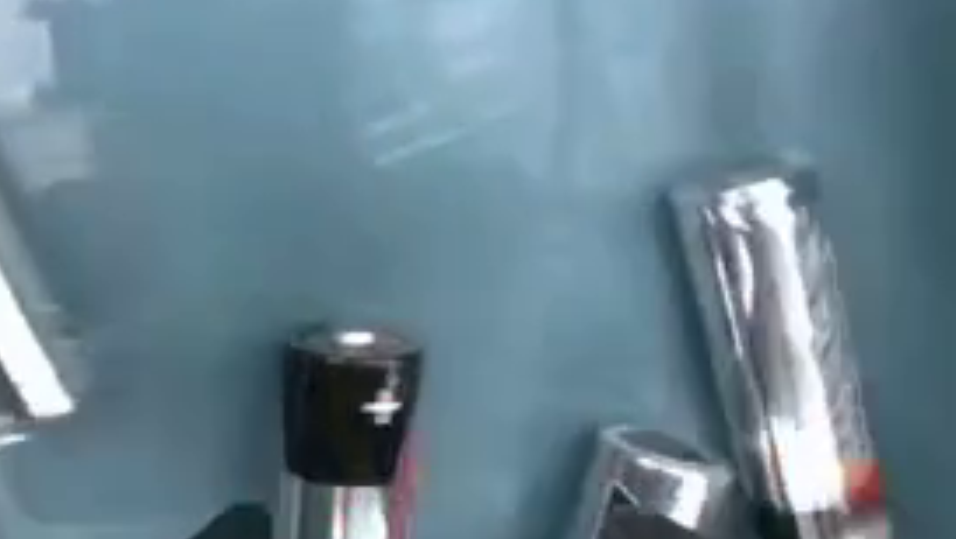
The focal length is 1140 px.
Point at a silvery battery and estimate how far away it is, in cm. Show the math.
Pixel: (758, 250)
Opposite edges: (722, 404), (854, 371)
Size in the image = sqrt((854 - 722)^2 + (404 - 371)^2) = 136 px
Real size ≈ 1.3 cm
Distance = focal length * real size / size in the image = 1140 * 1.3 / 136 = 10.9 cm
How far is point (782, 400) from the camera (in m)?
0.116
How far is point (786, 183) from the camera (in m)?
0.113
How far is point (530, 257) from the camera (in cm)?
12.3
